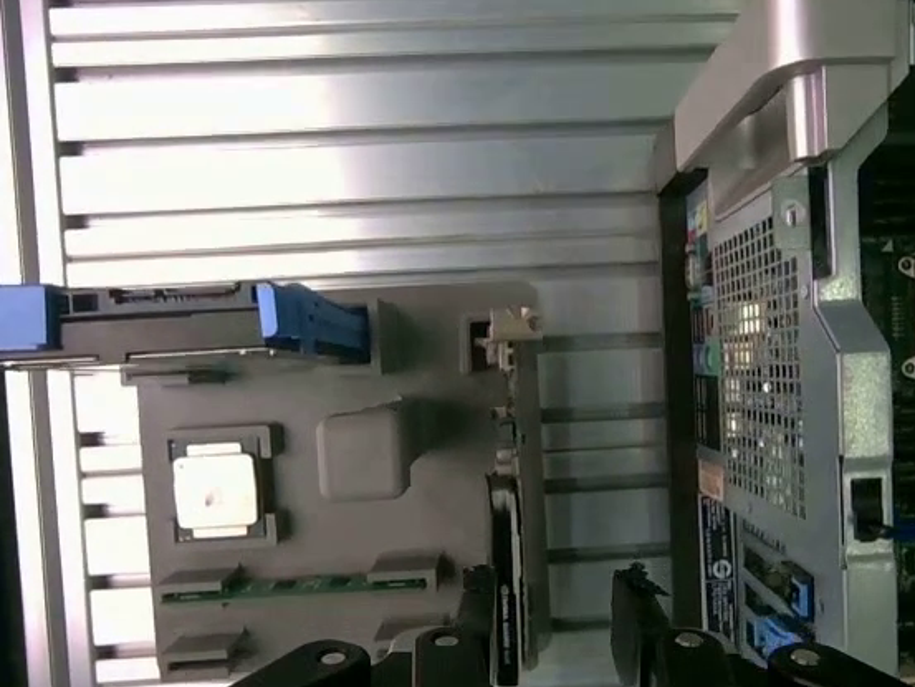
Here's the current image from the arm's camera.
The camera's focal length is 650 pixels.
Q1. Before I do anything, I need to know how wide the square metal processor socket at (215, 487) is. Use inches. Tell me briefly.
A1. The square metal processor socket at (215, 487) is roughly 1.7 in across.

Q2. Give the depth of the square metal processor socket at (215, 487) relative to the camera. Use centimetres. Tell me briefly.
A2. The square metal processor socket at (215, 487) appears at a camera distance of 33.7 cm.

